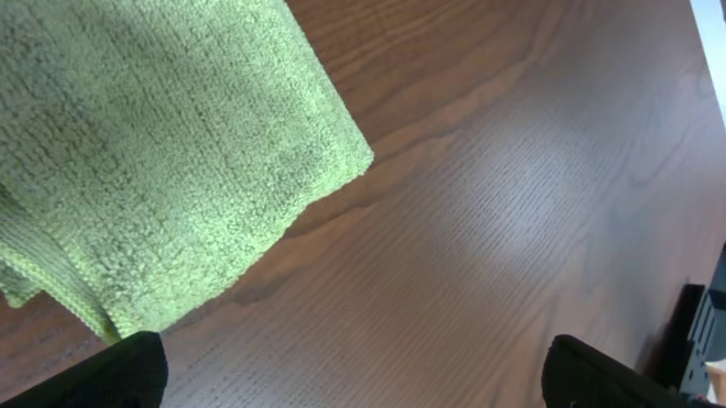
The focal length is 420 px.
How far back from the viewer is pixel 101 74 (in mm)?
145

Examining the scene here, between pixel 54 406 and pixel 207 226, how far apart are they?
0.113 m

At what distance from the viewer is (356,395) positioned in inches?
9.58

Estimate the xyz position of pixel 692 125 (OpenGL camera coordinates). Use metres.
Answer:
(0.498, 0.119, -0.638)

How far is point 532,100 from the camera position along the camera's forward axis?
0.381 m

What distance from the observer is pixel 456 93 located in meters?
0.319

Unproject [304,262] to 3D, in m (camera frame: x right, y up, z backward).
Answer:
(-0.033, -0.032, -0.230)

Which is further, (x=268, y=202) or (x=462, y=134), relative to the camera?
(x=462, y=134)

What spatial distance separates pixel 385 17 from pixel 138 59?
178 millimetres

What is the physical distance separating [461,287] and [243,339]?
0.164 meters

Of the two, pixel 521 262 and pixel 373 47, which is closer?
pixel 373 47

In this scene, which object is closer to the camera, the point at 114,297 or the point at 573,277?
the point at 114,297

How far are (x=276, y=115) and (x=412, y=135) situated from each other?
12.4 cm

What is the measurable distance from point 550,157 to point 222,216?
0.322 metres

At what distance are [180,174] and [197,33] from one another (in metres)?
0.059

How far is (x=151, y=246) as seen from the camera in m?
0.148

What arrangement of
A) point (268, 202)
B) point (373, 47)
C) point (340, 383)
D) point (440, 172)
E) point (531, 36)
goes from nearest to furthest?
point (268, 202)
point (340, 383)
point (373, 47)
point (440, 172)
point (531, 36)

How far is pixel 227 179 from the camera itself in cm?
17.7

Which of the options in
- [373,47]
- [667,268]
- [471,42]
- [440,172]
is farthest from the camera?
[667,268]

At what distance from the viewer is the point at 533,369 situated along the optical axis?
1.143 ft

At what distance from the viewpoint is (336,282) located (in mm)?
242

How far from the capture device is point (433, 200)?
294mm

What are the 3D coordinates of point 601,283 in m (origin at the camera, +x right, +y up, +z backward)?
(0.245, -0.082, -0.431)
